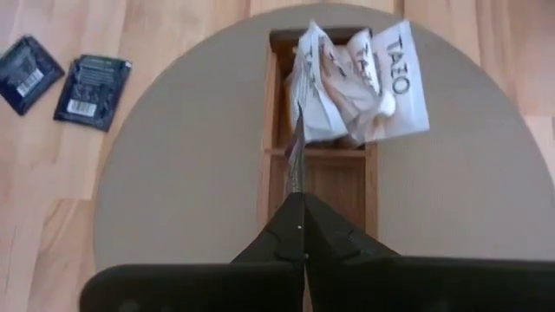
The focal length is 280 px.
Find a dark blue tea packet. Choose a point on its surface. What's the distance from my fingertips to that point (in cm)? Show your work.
Where the fingertips would meet: at (302, 206), depth ≈ 10.9 cm
Dark blue tea packet: at (99, 73), depth ≈ 28.4 cm
Ahead = object depth - fingertip depth = 28.4 - 10.9 = 17.5 cm
Right of the fingertips ≈ -18.9 cm
Down from the fingertips ≈ -10.5 cm
Straight-line distance = sqrt(ahead^2 + right^2 + down^2) = sqrt(17.5^2 + (-18.9)^2 + (-10.5)^2) = 27.8 cm
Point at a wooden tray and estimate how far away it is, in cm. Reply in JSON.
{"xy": [353, 195], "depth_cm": 21.9}
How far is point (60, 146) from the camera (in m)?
0.280
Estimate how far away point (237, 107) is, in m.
0.260
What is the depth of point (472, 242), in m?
0.211
